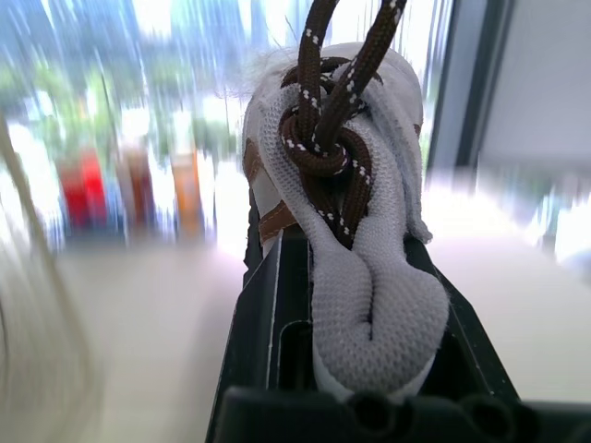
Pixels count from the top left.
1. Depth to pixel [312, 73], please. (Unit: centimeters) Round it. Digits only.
7
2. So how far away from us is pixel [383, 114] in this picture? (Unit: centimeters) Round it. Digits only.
8
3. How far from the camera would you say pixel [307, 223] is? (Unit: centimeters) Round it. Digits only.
7
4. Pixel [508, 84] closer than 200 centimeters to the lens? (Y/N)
Y.
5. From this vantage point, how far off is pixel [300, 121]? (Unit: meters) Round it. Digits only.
0.07
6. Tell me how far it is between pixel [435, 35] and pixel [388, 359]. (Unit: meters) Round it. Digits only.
0.84
